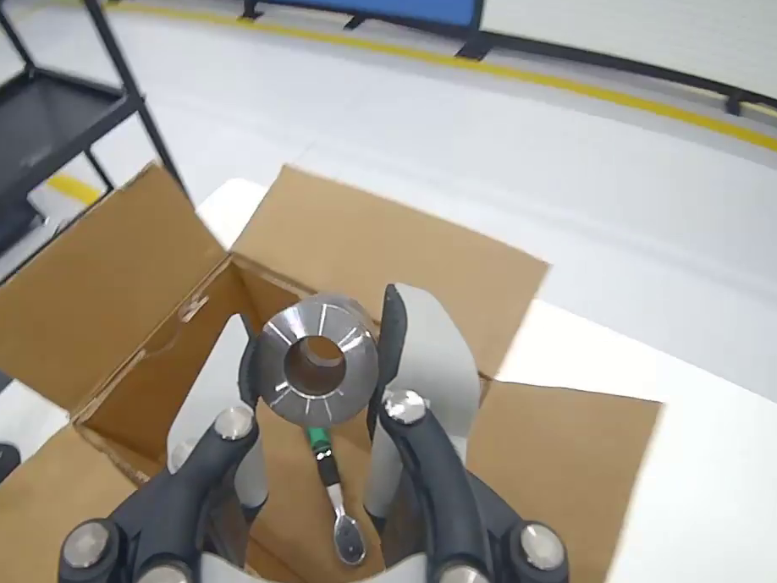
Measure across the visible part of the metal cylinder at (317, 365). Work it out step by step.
Actual size: about 3.8 cm
Edges: (317, 294), (317, 426)
Size in pixels = 426 - 294 = 132 px
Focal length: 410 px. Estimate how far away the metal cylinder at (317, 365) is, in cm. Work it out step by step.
Depth = focal length * actual size / size in pixels = 410 * 3.8 / 132 = 11.8 cm
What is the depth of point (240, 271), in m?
0.48
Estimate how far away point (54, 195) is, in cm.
172.2
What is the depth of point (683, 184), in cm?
149.8
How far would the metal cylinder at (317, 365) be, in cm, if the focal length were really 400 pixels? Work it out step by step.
Depth = focal length * actual size / size in pixels = 400 * 3.8 / 132 = 11.5 cm
